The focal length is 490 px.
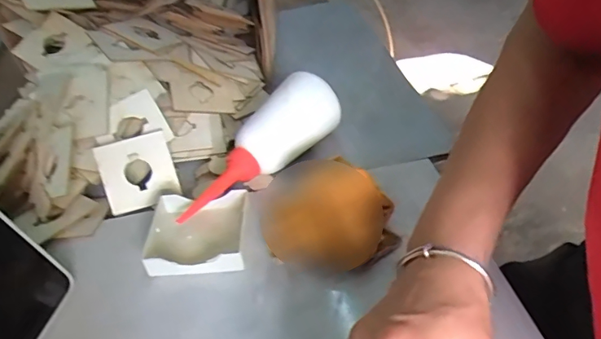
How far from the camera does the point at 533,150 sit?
0.307 meters

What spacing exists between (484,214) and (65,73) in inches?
16.03

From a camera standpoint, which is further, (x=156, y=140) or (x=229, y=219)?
(x=156, y=140)

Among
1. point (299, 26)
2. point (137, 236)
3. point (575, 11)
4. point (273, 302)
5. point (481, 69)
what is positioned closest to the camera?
point (575, 11)

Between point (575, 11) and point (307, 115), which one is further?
point (307, 115)

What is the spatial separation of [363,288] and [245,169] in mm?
149

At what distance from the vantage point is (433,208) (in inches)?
11.90

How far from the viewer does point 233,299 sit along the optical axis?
347 millimetres

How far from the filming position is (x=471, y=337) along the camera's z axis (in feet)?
0.789

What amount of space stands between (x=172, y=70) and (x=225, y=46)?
7.2 centimetres

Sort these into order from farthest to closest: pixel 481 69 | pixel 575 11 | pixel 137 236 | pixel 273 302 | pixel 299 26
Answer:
1. pixel 481 69
2. pixel 299 26
3. pixel 137 236
4. pixel 273 302
5. pixel 575 11

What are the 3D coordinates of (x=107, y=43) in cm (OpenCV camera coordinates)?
(-19.2, -12.6, 48.7)

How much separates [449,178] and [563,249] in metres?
0.210

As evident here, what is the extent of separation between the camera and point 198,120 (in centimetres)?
49.3

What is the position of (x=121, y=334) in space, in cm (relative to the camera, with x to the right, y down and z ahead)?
(-12.3, 11.3, 33.6)

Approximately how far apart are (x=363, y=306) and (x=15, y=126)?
0.366 meters

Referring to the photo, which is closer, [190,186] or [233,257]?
[233,257]

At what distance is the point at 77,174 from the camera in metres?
0.451

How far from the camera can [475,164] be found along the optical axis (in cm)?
29.5

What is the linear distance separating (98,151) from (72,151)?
39mm

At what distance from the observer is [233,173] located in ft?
1.382

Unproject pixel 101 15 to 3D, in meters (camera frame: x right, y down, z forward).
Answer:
(-0.221, -0.172, 0.542)

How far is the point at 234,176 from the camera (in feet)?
1.385
